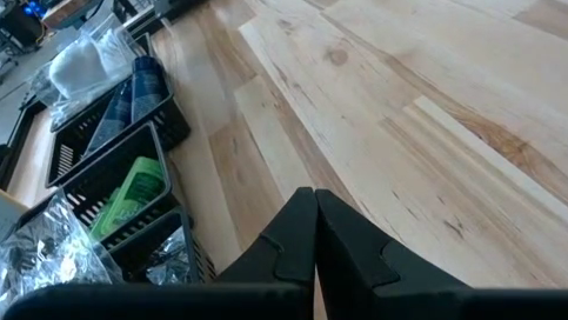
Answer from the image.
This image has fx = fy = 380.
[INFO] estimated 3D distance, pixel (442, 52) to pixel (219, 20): 0.380 m
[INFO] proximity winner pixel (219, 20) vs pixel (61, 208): Pixel (61, 208)
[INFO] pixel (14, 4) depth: 4.480 m
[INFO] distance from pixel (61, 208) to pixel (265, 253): 0.242 m
